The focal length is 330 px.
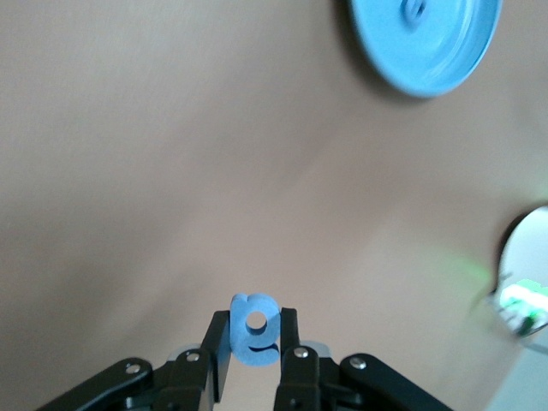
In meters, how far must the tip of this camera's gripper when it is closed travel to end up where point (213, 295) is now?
0.15

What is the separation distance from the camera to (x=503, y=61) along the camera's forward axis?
1.342 feet

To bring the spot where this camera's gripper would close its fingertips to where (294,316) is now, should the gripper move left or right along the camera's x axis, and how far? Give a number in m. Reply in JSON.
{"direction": "right", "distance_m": 0.019}

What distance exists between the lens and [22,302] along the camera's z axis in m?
0.24

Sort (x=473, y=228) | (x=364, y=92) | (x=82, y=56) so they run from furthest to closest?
(x=473, y=228), (x=364, y=92), (x=82, y=56)

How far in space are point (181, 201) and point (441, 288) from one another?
14.65 inches

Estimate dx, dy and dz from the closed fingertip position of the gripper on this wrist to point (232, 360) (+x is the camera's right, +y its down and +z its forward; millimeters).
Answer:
(-33, 96, 170)

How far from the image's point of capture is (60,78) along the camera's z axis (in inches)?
8.87

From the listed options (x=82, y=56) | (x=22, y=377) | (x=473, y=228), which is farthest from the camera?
(x=473, y=228)

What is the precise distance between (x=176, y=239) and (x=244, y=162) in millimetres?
89

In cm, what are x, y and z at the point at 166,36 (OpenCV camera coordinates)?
(-8.2, -12.9, 24.8)

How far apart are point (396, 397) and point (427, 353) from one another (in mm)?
451

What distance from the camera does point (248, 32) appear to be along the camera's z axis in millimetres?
272

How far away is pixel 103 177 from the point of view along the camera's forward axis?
0.25m

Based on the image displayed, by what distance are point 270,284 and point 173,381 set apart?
23.7 cm

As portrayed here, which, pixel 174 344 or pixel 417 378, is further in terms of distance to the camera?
pixel 417 378

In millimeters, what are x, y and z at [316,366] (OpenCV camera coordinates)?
(13, 53, 109)

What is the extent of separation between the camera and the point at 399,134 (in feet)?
1.19

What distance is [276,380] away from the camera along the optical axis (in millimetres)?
364

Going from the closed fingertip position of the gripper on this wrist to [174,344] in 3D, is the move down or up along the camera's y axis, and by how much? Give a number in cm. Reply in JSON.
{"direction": "down", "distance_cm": 6.7}

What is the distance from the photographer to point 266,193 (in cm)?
31.0

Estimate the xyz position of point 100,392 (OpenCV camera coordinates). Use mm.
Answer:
(-51, 55, 96)

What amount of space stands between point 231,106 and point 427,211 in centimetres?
27.5

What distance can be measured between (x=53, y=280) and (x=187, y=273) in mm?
100

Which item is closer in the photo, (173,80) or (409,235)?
(173,80)

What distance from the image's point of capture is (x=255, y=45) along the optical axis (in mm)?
277
